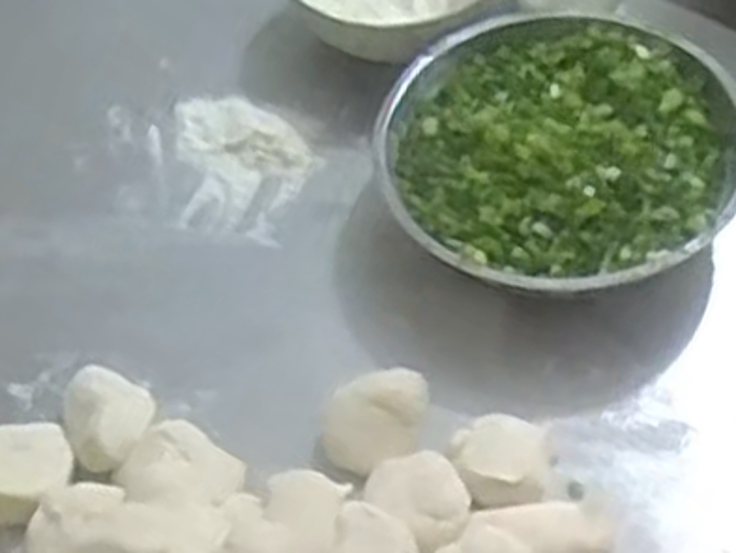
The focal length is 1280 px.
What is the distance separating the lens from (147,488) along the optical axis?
628 millimetres

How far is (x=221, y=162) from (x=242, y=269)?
81mm

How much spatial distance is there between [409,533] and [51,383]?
22.6 centimetres

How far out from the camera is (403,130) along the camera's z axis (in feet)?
2.344

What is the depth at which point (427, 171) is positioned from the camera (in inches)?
27.15

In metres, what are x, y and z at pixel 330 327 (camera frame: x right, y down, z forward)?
(-0.020, 0.028, 0.701)

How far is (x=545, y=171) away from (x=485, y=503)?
187 millimetres

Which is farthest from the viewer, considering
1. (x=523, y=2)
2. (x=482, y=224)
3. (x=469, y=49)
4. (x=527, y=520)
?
(x=523, y=2)

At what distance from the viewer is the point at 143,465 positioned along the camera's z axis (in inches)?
24.91

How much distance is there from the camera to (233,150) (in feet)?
2.562

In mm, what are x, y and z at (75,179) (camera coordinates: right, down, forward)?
(-175, -58, 782)

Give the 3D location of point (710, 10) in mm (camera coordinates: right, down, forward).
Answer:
(224, -174, 819)

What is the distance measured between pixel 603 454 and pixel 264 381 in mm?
184

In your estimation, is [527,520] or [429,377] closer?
[527,520]

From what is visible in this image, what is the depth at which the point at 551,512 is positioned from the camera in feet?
1.940

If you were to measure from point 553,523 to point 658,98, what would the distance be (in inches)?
10.16

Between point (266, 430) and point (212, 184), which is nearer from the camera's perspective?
point (266, 430)

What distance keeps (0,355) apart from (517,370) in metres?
0.280

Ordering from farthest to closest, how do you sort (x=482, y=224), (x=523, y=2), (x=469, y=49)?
(x=523, y=2)
(x=469, y=49)
(x=482, y=224)

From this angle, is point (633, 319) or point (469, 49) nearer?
point (633, 319)

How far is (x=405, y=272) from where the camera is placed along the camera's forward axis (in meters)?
0.712

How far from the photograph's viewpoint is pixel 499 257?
66.4cm

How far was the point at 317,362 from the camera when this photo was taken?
69.1 cm
